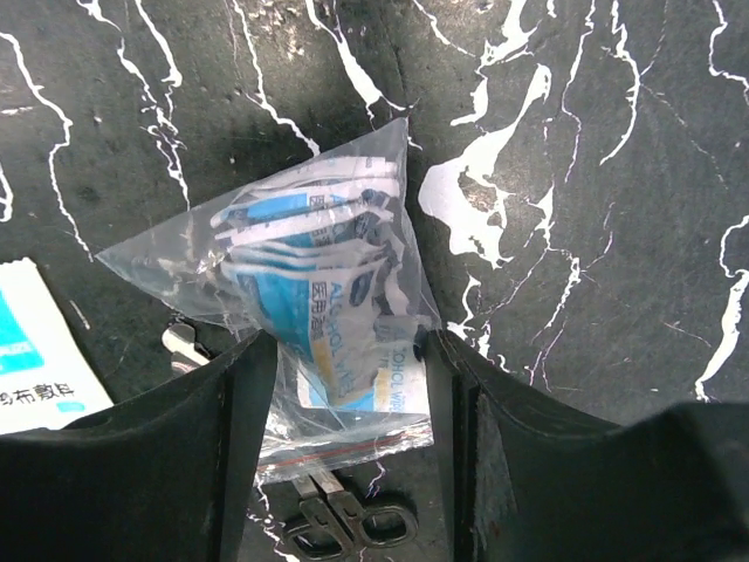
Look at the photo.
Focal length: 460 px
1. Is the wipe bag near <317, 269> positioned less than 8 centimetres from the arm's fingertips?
yes
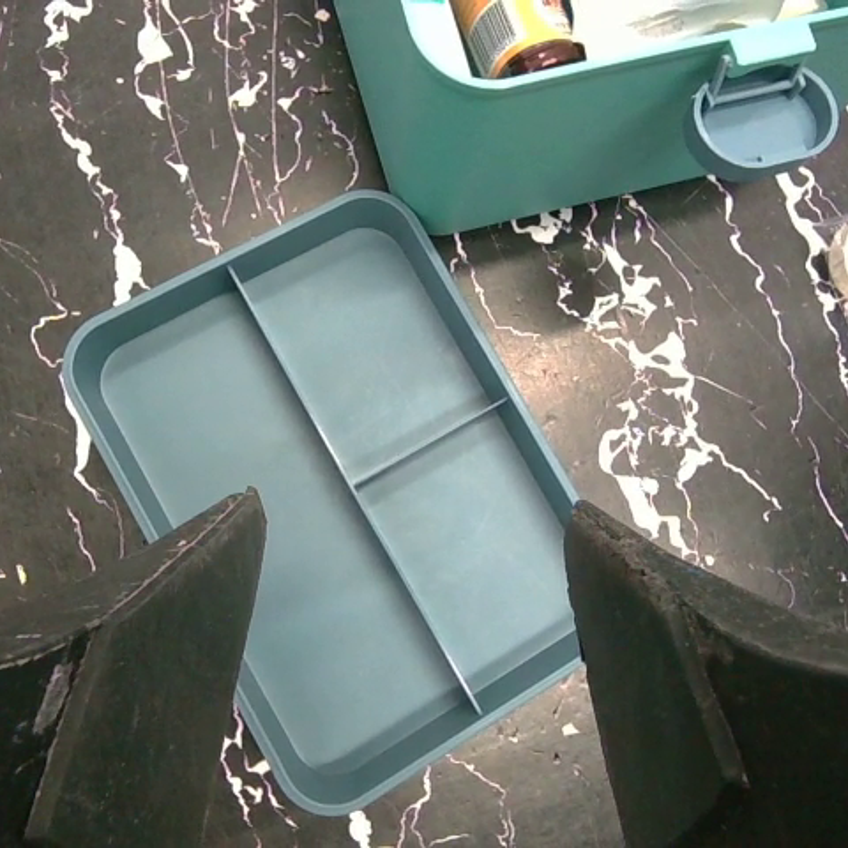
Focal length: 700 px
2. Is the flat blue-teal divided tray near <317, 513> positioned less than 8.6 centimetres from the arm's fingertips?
no
